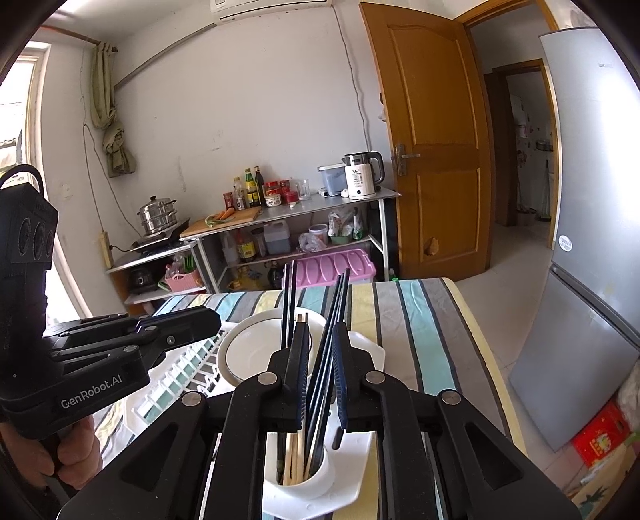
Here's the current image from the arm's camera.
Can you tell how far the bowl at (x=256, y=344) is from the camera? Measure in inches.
That's 13.1 in.

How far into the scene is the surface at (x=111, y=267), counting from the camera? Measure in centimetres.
The surface at (x=111, y=267) sits about 117.1 cm away.

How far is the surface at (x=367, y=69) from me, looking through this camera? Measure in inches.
The depth is 49.5 in.

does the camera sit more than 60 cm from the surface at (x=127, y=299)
Yep

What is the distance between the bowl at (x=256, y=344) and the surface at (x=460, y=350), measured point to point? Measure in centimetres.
They're about 30.6 cm apart.

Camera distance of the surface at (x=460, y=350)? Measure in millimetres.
It's about 319 mm away.

